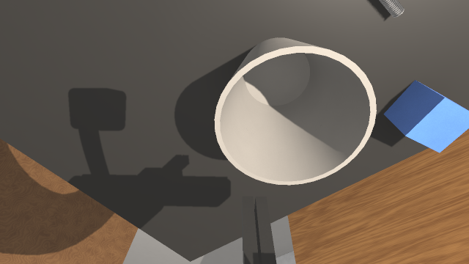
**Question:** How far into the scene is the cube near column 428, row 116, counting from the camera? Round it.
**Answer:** About 18 cm.

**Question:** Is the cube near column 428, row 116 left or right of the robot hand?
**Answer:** Right.

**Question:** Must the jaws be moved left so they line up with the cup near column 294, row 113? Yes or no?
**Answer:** No.

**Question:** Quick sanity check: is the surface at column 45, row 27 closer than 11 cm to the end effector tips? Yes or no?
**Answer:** No.

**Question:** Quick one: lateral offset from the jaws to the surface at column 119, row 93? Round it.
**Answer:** 11 cm to the left.

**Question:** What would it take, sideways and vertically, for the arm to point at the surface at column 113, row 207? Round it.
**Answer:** 16 cm to the left; 15 cm down.

